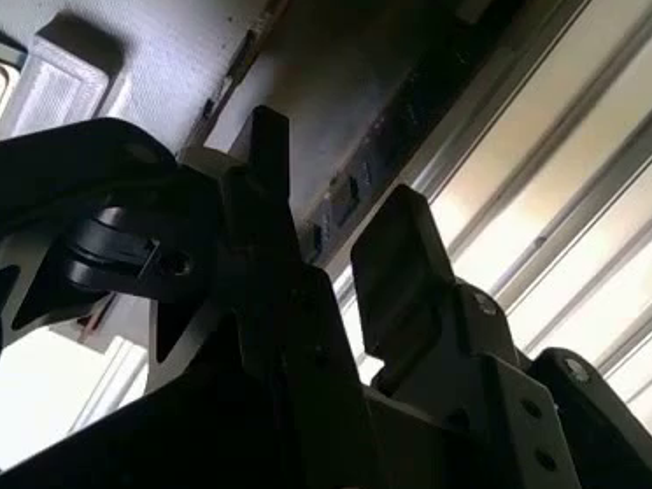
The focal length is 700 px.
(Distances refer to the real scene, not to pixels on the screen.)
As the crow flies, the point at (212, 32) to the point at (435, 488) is 10.3 cm.
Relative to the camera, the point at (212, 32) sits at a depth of 14.4 cm.
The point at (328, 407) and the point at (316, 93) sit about 9.3 cm from each other.
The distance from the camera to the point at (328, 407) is 7.5 cm.
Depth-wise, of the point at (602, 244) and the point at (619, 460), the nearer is the point at (619, 460).
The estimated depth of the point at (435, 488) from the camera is 8.1 cm.
